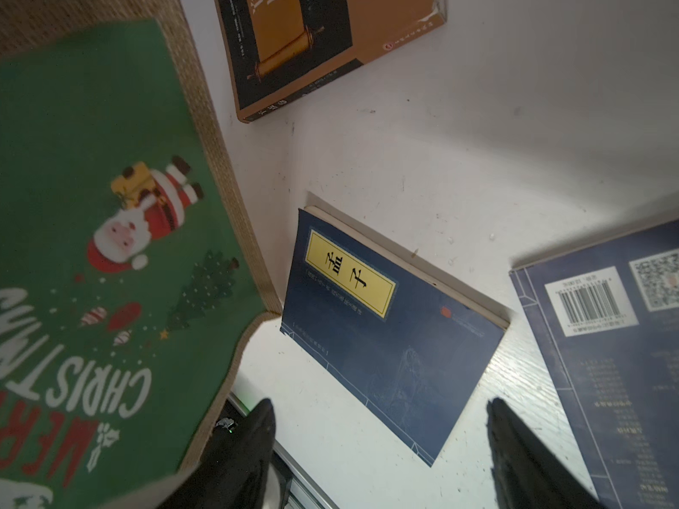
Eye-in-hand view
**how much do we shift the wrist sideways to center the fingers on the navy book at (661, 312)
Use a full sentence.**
In the left-right direction, the navy book at (661, 312) is displaced from the claw by 13.4 centimeters right.

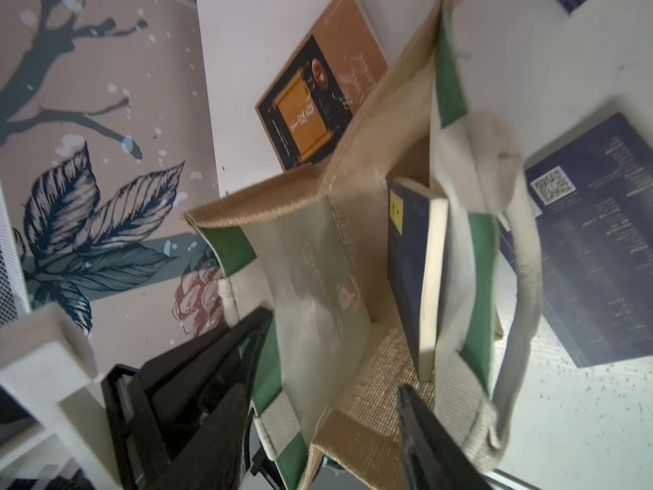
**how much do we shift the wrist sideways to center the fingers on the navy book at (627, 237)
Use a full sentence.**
In the left-right direction, the navy book at (627, 237) is displaced from the claw by 26.3 centimeters right.

